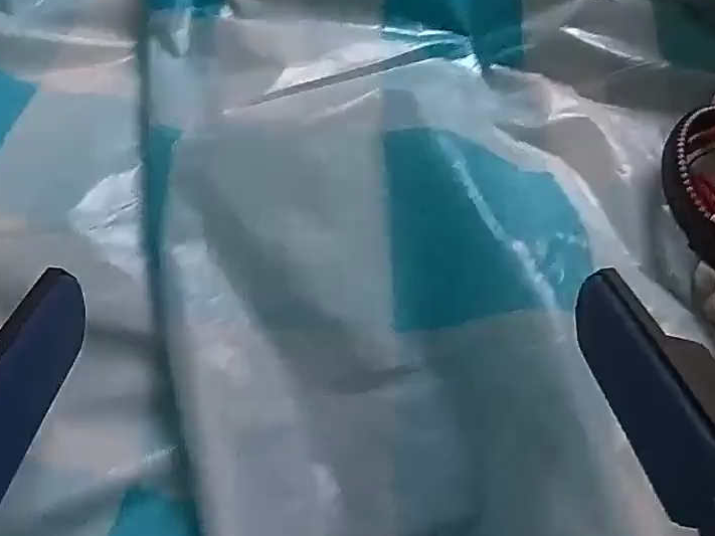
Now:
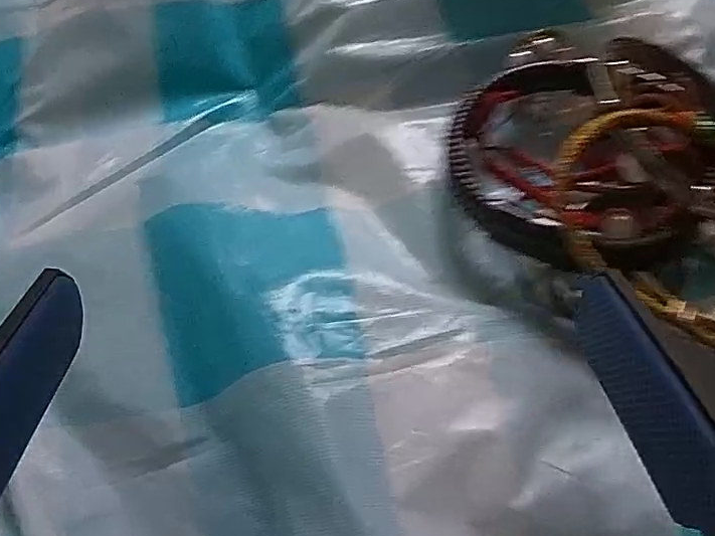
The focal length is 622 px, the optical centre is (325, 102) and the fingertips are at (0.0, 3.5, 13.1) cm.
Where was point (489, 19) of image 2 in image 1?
[692, 52]
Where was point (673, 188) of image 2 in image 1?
out of view
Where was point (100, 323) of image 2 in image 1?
[316, 227]
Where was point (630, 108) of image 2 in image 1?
out of view
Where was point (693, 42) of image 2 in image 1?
out of view
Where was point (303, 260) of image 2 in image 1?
[546, 219]
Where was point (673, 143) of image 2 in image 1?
out of view
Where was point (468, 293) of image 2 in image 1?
[663, 288]
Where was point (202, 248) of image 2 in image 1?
[454, 177]
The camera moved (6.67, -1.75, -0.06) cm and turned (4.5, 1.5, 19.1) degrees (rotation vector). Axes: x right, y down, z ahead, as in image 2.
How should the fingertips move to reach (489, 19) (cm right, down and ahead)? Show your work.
Match in image 1: (692, 52)
Lens distortion: too large to triangulate
Depth by eye ≈ 21.8 cm
Right of the camera ≈ 5.9 cm
Down from the camera ≈ -3.0 cm
From the fingertips = (right, down, depth) − fingertips = (5.9, -3.0, 21.8) − (0.0, 3.5, 13.1) = (5.9, -6.5, 8.7) cm
Between the fingers? no
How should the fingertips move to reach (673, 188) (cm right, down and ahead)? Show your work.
Match in image 1: out of view, so can't triangulate
Depth by eye ≈ 14.4 cm
Right of the camera ≈ 9.1 cm
Down from the camera ≈ 2.3 cm
From the fingertips = (right, down, depth) − fingertips = (9.1, 2.3, 14.4) − (0.0, 3.5, 13.1) = (9.1, -1.2, 1.3) cm
Between the fingers? no
